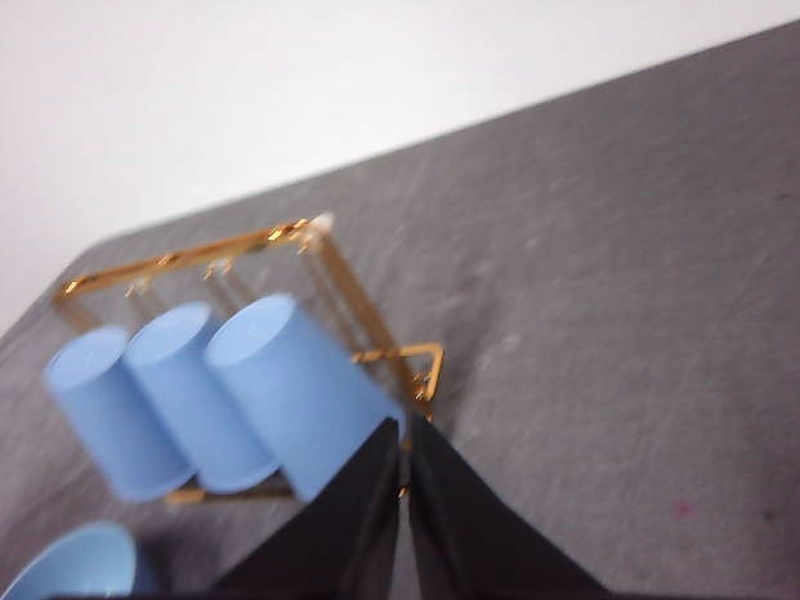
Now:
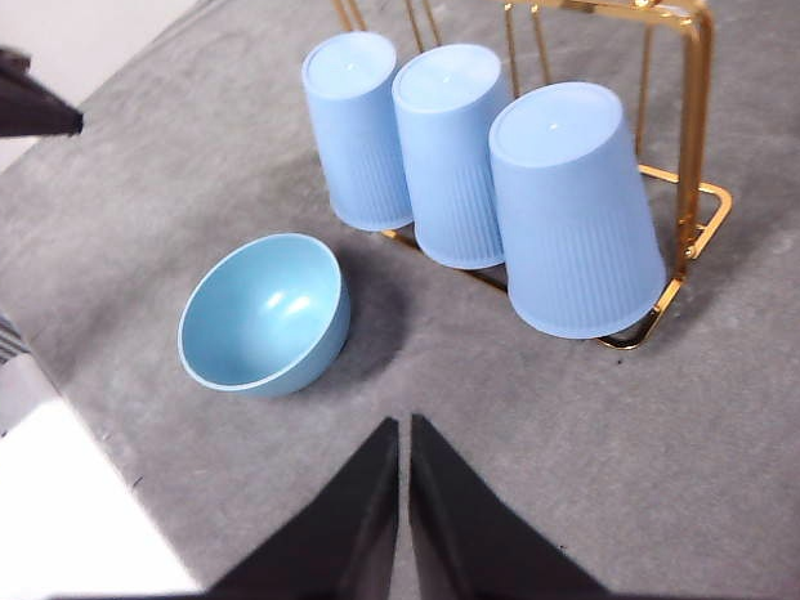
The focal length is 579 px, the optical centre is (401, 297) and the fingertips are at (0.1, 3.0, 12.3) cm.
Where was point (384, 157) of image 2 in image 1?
[145, 421]
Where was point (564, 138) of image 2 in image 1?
[261, 332]
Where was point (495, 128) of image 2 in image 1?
[210, 346]
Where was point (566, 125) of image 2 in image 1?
[260, 324]
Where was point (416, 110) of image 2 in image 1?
[148, 361]
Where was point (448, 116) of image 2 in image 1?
[175, 356]
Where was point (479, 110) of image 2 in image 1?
[200, 343]
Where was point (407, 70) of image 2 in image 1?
[137, 339]
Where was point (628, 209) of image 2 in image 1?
[333, 365]
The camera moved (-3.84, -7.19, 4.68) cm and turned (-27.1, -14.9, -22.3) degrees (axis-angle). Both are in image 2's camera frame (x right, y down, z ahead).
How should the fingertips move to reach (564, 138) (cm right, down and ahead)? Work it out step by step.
In image 1: (261, 332)
Lens distortion: small
Without the rotation = (261, 332) rotated by (27.1, 14.9, 22.3) degrees = (461, 21)
Disparity in y = 21 − 138 = -117 px
Pixels from centre = 21 − 297 = -276 px
Depth = (focal length × move down − pixels from centre × move ahead) ÷ disparity = (579 × (-7.19) − (-276) × 4.68) ÷ (-117) = (-4163.01 − (-1291.68)) ÷ (-117) = -2871.33 ÷ (-117) = 24.5 cm
Right of the camera = (x − centre x) × depth ÷ focal length = (564 − 401) × 24.5 ÷ 579 = 6.9 cm
Down from the camera = (y − centre y) × depth ÷ focal length = (138 − 297) × 24.5 ÷ 579 = -6.7 cm
From the fingertips = (right, down, depth) − fingertips = (6.9, -6.7, 24.5) − (0.1, 3.0, 12.3) = (6.8, -9.7, 12.2) cm
Would closing now pinch that exact spot? no
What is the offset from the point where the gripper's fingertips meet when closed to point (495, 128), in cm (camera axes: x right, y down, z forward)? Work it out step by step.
In image 1: (210, 346)
Lens distortion: small
Without the rotation = (210, 346) rotated by (27.1, 14.9, 22.3) degrees = (407, 17)
Disparity in y = 17 − 128 = -111 px
Pixels from centre = 17 − 297 = -280 px
Depth = (focal length × move down − pixels from centre × move ahead) ÷ disparity = (579 × (-7.19) − (-280) × 4.68) ÷ (-111) = (-4163.01 − (-1310.4)) ÷ (-111) = -2852.61 ÷ (-111) = 25.7 cm
Right of the camera = (x − centre x) × depth ÷ focal length = (495 − 401) × 25.7 ÷ 579 = 4.2 cm
Down from the camera = (y − centre y) × depth ÷ focal length = (128 − 297) × 25.7 ÷ 579 = -7.5 cm
From the fingertips = (right, down, depth) − fingertips = (4.2, -7.5, 25.7) − (0.1, 3.0, 12.3) = (4.1, -10.5, 13.4) cm
Would closing now pinch that exact spot? no
